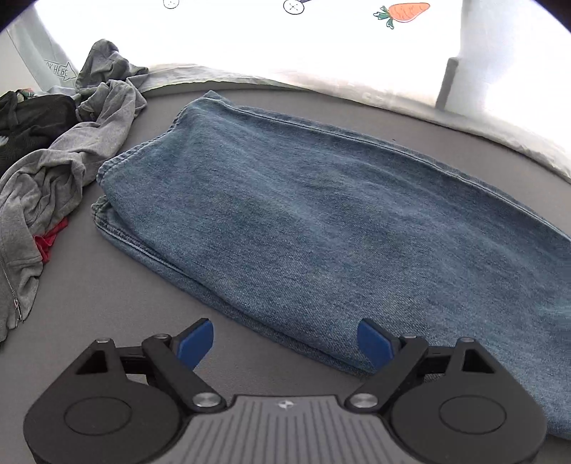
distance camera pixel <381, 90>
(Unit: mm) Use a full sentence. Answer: In camera coordinates, pixel <381, 90> has a depth of 302 millimeters.
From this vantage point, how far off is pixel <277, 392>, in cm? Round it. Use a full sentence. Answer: The z-distance from the camera to pixel <277, 392> is 17 centimeters.
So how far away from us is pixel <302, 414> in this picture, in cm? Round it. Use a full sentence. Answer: Pixel <302, 414> lies at roughly 6 centimeters from the camera.
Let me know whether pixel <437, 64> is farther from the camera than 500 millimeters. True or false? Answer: false
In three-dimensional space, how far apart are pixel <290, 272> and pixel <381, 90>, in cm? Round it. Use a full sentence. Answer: The distance from pixel <290, 272> to pixel <381, 90> is 30 centimeters.
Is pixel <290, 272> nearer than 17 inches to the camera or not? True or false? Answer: true
